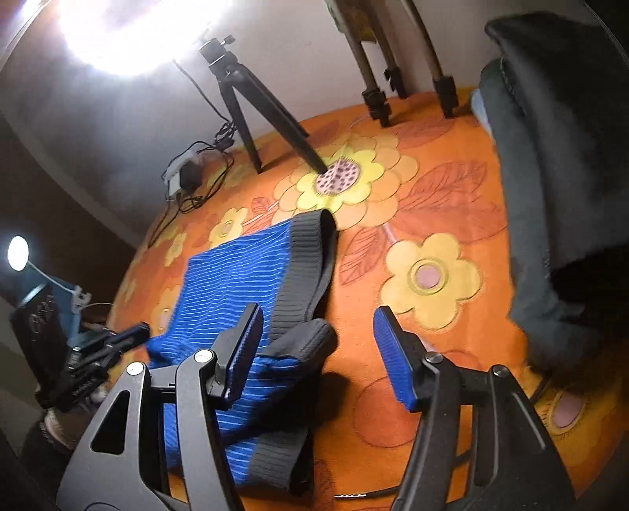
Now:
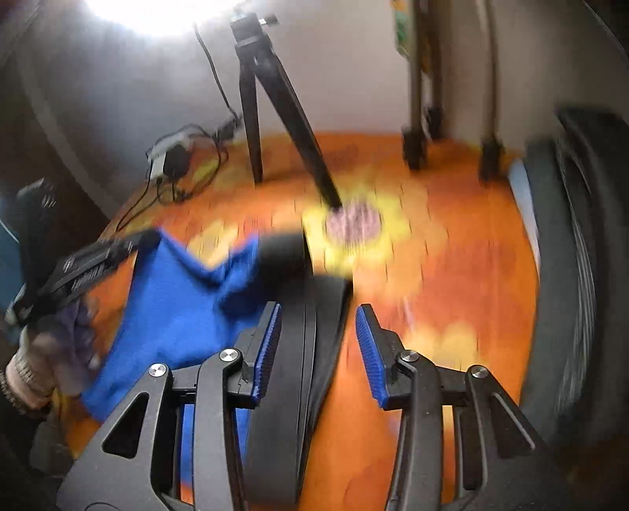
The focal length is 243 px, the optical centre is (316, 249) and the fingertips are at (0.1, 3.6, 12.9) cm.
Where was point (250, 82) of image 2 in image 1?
[229, 92]
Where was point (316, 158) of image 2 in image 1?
[298, 138]
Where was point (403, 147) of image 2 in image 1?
[369, 107]
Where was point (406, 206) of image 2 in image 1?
[380, 152]
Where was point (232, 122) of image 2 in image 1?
[229, 128]
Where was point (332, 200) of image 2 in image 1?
[318, 166]
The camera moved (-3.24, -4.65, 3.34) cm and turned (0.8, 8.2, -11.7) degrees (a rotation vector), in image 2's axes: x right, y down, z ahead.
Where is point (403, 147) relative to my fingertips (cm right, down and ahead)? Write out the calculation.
Match in image 1: (369, 107)
Lens distortion: significant, but it mostly cancels in the depth
With the camera's turn undone = (369, 107) rotated by (-0.8, -8.2, 11.7) degrees = (360, 125)
Parallax in x = 360 - 403 = -43 px
Pixels from centre = 360 - 316 = 44 px
Depth = (focal length * move right - pixels from centre * move ahead) / parallax = (243 * (-3.24) - 44 * 3.34) / (-43) = (-787.32 - 146.96) / (-43) = -934.28 / (-43) = 21.7 cm
Right of the camera: about 8.7 cm
Down from the camera: about -10.2 cm
Offset = (right, down, depth) - fingertips = (8.7, -10.2, 21.7) - (0.1, 3.6, 12.9) = (8.6, -13.8, 8.8) cm
Is that point where the fingertips would close? no
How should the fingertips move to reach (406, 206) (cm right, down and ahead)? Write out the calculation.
Match in image 1: (380, 152)
Lens distortion: small
With the camera's turn undone = (380, 152) rotated by (-0.8, -8.2, 11.7) degrees = (361, 170)
Parallax in x = 361 - 406 = -45 px
Pixels from centre = 361 - 316 = 45 px
Depth = (focal length * move right - pixels from centre * move ahead) / parallax = (243 * (-3.24) - 45 * 3.34) / (-45) = (-787.32 - 150.3) / (-45) = -937.62 / (-45) = 20.8 cm
Right of the camera: about 8.1 cm
Down from the camera: about -4.0 cm
Offset = (right, down, depth) - fingertips = (8.1, -4.0, 20.8) - (0.1, 3.6, 12.9) = (8.0, -7.6, 7.9) cm
Is that point where the fingertips would close? no
